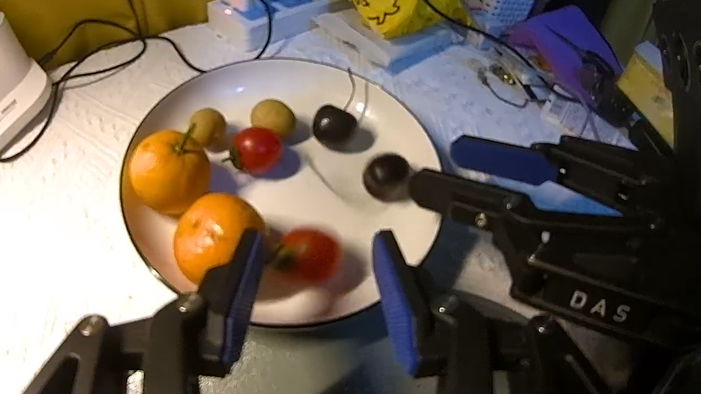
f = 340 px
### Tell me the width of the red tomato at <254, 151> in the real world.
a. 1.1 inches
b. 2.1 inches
a

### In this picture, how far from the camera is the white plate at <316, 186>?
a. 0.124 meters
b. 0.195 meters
b

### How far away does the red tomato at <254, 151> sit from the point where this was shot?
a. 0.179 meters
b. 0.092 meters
a

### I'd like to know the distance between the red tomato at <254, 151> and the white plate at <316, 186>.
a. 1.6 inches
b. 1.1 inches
a

